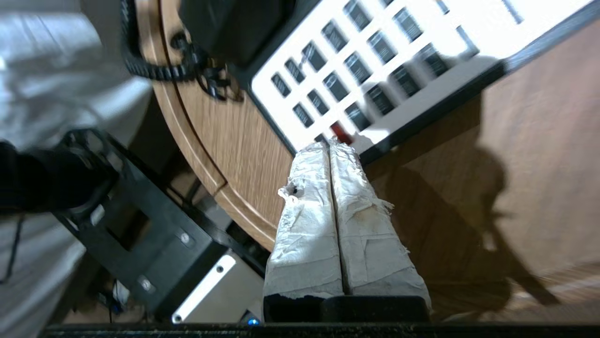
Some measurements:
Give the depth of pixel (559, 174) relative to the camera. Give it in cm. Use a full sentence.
From the viewpoint of this photo, pixel (559, 174) is 17.0cm away.
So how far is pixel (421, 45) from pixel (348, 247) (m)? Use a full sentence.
The distance separating pixel (421, 45) and pixel (348, 247) is roughly 0.106m.
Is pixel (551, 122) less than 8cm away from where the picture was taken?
nope
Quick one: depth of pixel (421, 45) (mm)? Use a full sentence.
The distance from the camera to pixel (421, 45) is 138mm.
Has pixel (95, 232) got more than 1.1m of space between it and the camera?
nope
